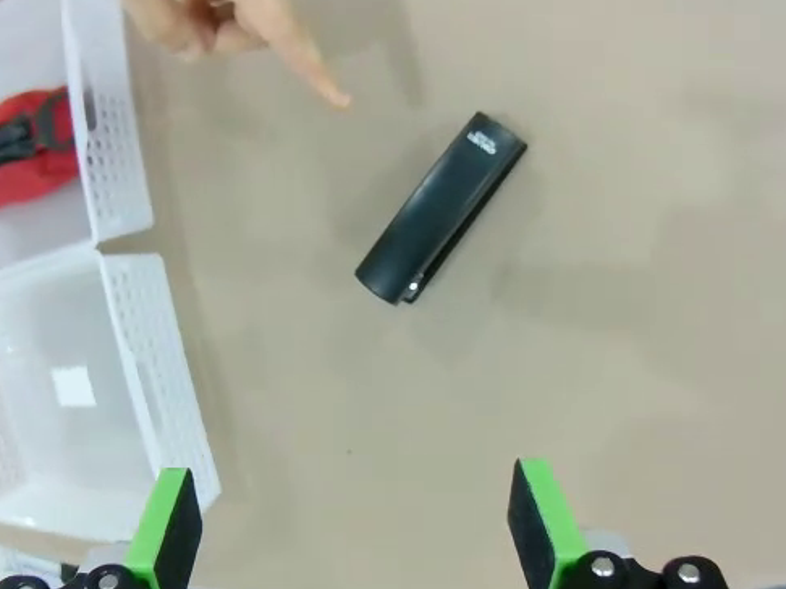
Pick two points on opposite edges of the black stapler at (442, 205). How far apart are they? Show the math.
Physical span ≈ 11.2 cm
Edge pixels: (378, 295), (501, 126)
Span in pixels = √((501 - 378)² + (295 - 126)²) = 209 px
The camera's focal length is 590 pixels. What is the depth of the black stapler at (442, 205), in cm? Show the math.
Distance = focal length × physical span / span in pixels = 590 × 11.2 / 209 = 31.6 cm
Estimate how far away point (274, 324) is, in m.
0.40
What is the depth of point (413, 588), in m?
0.40
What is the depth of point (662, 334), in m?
0.31
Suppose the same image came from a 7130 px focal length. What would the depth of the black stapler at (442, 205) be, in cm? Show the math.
Distance = focal length × physical span / span in pixels = 7130 × 11.2 / 209 = 382.1 cm
